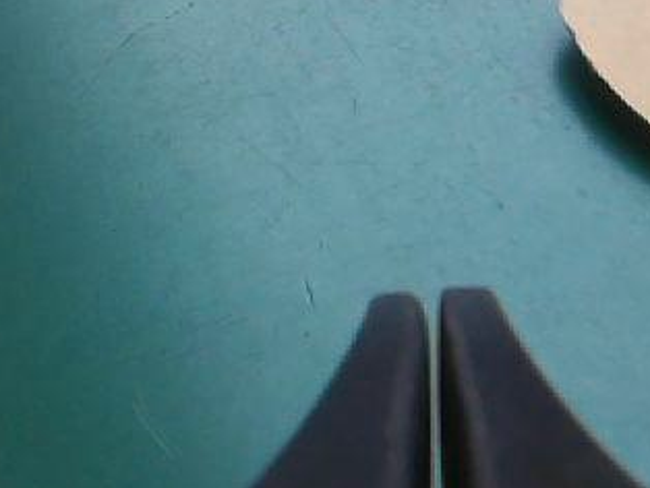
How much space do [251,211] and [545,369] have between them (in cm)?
10.2

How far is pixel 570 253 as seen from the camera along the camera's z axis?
304 millimetres

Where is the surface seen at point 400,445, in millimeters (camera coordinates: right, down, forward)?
(6, 16, 87)

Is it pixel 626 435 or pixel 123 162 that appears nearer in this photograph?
pixel 626 435

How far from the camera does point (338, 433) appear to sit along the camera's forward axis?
0.089 m

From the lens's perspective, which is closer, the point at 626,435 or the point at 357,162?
the point at 626,435

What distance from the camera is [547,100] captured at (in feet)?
1.092

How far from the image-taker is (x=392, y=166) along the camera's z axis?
326mm

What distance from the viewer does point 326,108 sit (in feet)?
1.118

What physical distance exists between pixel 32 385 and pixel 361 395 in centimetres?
22.7

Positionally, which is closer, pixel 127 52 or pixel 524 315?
pixel 524 315

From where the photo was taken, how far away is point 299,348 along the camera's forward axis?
29.9 centimetres

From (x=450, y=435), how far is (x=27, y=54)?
302 mm

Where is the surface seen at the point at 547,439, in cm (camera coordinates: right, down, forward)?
(1.8, 1.6, 8.5)

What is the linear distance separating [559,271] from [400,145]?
6.7 cm

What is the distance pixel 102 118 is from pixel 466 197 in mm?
126

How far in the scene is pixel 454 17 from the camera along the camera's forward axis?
355mm

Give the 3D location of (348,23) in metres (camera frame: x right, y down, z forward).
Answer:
(0.008, -0.078, 0.359)

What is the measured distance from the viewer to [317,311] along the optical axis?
30.4 centimetres

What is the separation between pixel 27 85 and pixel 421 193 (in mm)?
143

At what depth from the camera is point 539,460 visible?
0.082 m
